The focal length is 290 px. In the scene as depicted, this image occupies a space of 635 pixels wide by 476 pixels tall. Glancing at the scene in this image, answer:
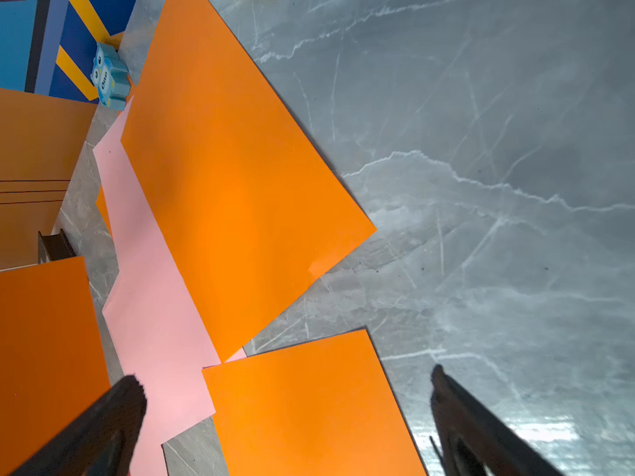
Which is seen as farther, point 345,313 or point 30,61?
point 30,61

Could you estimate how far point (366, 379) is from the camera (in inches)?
8.04

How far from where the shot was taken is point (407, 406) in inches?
7.55

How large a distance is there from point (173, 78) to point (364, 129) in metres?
0.220

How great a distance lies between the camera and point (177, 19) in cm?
26.5

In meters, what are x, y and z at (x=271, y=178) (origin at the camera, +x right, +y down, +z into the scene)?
(-0.037, -0.044, 0.226)

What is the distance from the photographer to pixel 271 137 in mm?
221

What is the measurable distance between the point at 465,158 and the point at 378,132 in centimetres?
4.8

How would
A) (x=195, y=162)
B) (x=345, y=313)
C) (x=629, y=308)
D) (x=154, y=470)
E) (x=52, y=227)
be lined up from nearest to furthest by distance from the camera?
(x=629, y=308)
(x=345, y=313)
(x=195, y=162)
(x=154, y=470)
(x=52, y=227)

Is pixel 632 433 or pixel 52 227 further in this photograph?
pixel 52 227

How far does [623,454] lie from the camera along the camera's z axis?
0.142 m

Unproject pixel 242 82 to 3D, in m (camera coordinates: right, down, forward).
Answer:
(-0.062, -0.118, 0.230)

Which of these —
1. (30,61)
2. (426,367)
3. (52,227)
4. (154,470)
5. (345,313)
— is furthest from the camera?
(52,227)

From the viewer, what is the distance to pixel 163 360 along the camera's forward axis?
0.368 m

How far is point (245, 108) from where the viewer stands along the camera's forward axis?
23.1 centimetres

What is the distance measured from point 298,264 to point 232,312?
0.317ft

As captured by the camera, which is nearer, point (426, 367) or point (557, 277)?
point (557, 277)

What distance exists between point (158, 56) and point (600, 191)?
1.192ft

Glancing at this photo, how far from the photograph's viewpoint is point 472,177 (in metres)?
0.155

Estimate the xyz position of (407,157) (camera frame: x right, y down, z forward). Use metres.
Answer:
(0.049, -0.043, 0.170)

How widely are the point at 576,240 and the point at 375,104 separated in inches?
4.41

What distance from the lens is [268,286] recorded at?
0.244 metres

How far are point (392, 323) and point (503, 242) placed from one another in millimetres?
73
